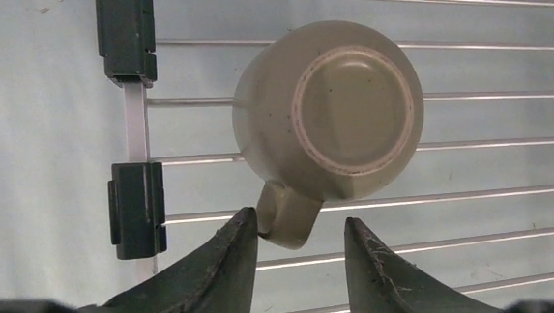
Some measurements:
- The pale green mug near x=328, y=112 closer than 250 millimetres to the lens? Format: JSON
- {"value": true}
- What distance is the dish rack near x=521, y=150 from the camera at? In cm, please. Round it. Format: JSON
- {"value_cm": 25}
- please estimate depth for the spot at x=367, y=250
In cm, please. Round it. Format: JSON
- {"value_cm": 10}
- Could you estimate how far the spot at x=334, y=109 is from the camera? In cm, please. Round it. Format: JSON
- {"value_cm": 12}
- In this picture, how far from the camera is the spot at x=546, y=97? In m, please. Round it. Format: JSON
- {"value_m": 0.25}
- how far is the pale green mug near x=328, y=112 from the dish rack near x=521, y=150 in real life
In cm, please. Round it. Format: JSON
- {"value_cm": 19}
